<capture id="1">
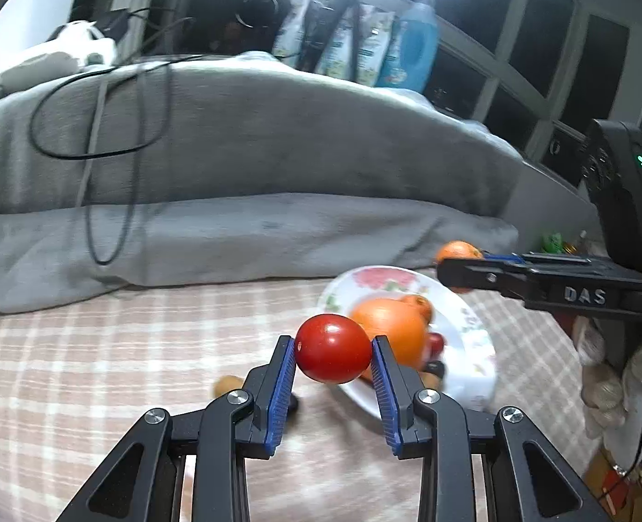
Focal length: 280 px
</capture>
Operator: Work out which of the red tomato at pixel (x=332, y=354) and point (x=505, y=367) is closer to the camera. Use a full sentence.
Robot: Of the red tomato at pixel (x=332, y=354) and point (x=505, y=367), the one in front from the camera's view is the red tomato at pixel (x=332, y=354).
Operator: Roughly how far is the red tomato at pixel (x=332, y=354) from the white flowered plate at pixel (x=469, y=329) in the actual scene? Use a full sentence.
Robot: The 3D distance between the red tomato at pixel (x=332, y=354) and the white flowered plate at pixel (x=469, y=329) comes to 22.1 centimeters.
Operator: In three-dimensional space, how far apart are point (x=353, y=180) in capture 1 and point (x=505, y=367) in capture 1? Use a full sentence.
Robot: The Euclidean distance from point (x=353, y=180) in capture 1 to point (x=505, y=367) in capture 1 measures 28.4 centimeters.
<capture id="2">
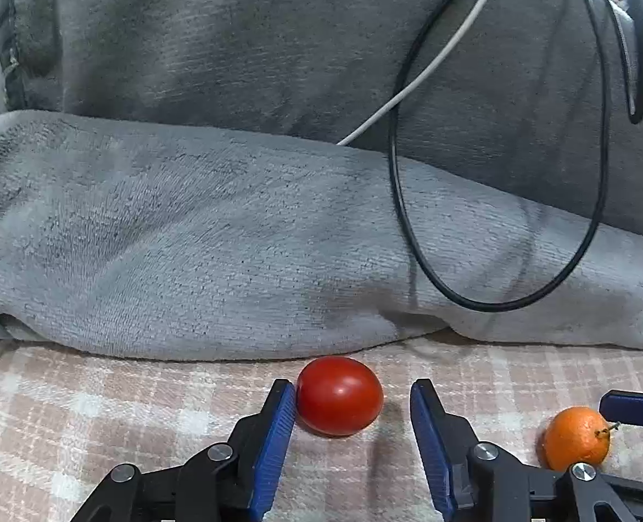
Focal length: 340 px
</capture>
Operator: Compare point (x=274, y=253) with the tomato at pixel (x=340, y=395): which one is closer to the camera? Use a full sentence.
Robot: Of point (x=274, y=253) and the tomato at pixel (x=340, y=395), the lower depth value goes to the tomato at pixel (x=340, y=395).
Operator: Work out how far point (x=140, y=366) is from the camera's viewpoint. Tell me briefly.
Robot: Along the camera's viewing axis, point (x=140, y=366) is 12.5 centimeters out.
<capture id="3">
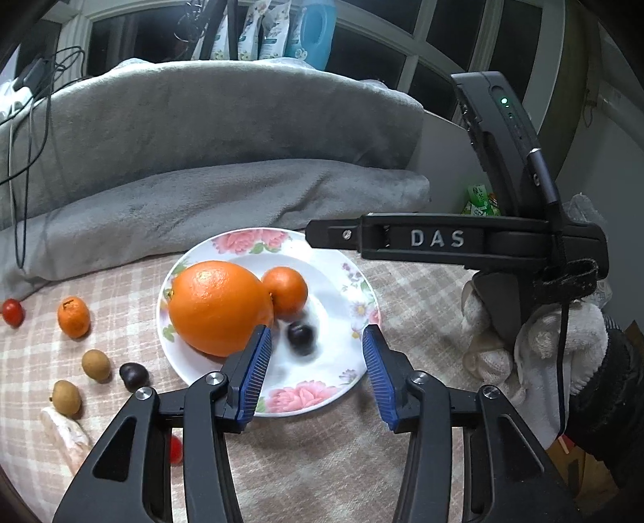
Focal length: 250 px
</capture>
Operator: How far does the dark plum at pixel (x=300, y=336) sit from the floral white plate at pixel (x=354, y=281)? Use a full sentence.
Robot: The floral white plate at pixel (x=354, y=281) and the dark plum at pixel (x=300, y=336) sit about 7.7 centimeters from each other.
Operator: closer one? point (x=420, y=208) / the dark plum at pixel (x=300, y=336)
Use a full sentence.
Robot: Looking at point (x=420, y=208) and the dark plum at pixel (x=300, y=336), what sits nearer the lens is the dark plum at pixel (x=300, y=336).
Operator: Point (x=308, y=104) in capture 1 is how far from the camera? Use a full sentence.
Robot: The distance from the camera to point (x=308, y=104) in capture 1 is 24.0 centimeters.
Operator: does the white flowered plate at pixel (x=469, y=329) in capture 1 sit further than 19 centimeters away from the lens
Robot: yes
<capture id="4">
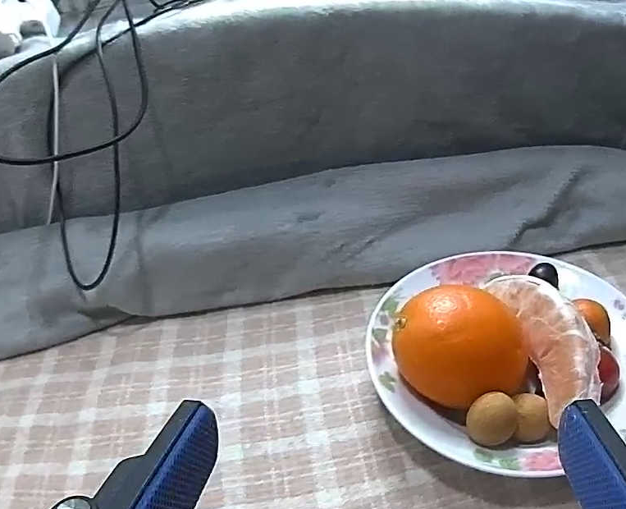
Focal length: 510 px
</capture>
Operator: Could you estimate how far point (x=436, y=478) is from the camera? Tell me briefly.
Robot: The camera sees point (x=436, y=478) at a depth of 24.0 centimeters.
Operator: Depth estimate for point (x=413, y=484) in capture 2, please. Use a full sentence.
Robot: Point (x=413, y=484) in capture 2 has a depth from the camera of 10.8 centimeters.
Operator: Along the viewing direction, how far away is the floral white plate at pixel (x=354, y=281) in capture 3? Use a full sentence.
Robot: The depth at the floral white plate at pixel (x=354, y=281) in capture 3 is 22.8 centimeters.
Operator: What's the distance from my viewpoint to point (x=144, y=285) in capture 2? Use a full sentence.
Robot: Along the camera's viewing axis, point (x=144, y=285) in capture 2 is 12.2 centimeters out.
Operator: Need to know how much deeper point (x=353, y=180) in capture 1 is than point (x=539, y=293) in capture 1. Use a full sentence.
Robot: The extra depth of point (x=353, y=180) in capture 1 over point (x=539, y=293) in capture 1 is 21.5 centimeters.
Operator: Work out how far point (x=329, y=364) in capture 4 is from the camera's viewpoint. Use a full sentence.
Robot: The camera is separated from point (x=329, y=364) in capture 4 by 31.6 centimeters.
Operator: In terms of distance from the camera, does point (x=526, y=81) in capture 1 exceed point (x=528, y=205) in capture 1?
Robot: yes
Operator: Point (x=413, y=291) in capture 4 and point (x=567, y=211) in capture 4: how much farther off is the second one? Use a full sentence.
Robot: From the viewpoint, point (x=567, y=211) in capture 4 is farther than point (x=413, y=291) in capture 4 by approximately 6.1 centimeters.
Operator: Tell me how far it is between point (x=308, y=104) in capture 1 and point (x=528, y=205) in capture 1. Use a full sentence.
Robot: Point (x=308, y=104) in capture 1 and point (x=528, y=205) in capture 1 are 51.2 centimeters apart.
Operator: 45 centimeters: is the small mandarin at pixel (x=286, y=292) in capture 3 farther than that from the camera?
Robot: no
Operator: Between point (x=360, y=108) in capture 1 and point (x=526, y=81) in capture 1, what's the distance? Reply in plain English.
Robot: Straight-line distance, point (x=360, y=108) in capture 1 to point (x=526, y=81) in capture 1: 166.3 centimeters.
